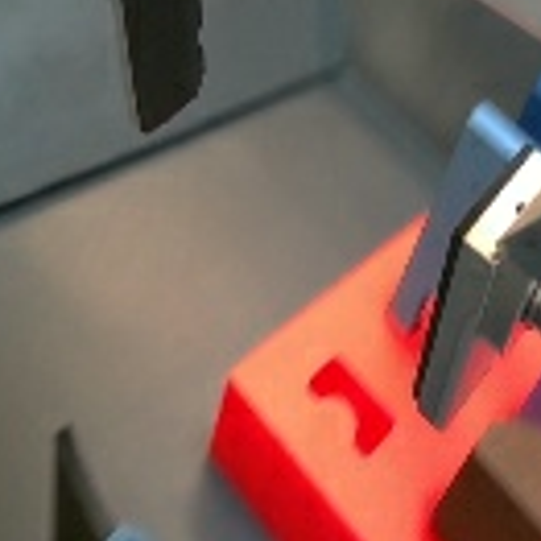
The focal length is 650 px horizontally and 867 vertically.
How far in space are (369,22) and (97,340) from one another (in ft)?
1.197

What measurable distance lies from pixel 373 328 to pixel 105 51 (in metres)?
0.235

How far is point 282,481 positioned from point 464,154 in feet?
0.476

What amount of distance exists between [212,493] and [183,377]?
58mm

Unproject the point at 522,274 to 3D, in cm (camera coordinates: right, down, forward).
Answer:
(4.3, 0.1, 11.0)

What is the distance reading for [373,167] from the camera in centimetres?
54.4

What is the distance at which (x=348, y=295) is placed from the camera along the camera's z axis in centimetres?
36.7

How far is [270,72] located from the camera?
0.554 meters

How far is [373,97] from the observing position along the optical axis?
0.610m

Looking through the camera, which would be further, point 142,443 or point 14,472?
point 142,443

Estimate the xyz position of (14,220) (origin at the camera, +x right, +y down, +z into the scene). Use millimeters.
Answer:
(-158, -23, 397)

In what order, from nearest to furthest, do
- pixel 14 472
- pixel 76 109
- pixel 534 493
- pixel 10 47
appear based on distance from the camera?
pixel 534 493
pixel 14 472
pixel 10 47
pixel 76 109

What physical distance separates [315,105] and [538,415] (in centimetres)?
31.8

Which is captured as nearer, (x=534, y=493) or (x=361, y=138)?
(x=534, y=493)

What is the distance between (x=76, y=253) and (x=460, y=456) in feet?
0.790

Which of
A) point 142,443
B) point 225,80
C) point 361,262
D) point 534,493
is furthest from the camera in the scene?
point 225,80

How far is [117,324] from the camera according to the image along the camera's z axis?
374 millimetres

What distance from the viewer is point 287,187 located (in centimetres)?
49.5

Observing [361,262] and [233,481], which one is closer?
[233,481]

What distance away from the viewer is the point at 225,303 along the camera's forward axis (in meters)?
0.408

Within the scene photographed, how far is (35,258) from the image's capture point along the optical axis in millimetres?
385

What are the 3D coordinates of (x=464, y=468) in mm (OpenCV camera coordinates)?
(81, 62, 264)

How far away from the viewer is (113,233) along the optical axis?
41.5 cm
